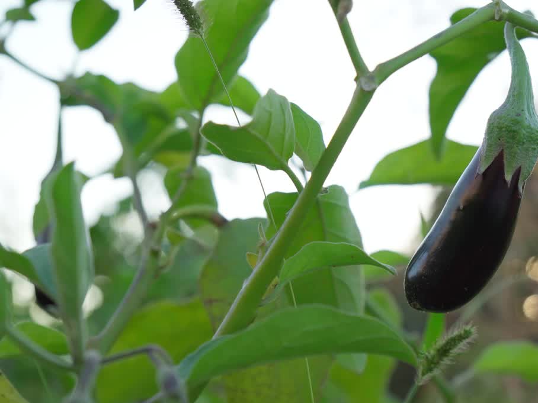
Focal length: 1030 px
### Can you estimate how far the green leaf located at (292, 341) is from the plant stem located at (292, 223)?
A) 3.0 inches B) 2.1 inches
B)

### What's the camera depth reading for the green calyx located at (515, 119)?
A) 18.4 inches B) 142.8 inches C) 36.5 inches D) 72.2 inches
A)

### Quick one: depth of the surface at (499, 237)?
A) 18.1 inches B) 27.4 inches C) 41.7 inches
A)

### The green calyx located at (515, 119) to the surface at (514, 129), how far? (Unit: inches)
0.2 inches

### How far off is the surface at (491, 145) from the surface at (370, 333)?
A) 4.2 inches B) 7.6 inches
A)

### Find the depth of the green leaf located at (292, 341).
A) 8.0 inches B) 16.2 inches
B)

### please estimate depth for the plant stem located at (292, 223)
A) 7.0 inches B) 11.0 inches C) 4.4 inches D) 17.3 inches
D)

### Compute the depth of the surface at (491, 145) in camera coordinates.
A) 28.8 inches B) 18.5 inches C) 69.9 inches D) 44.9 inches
B)

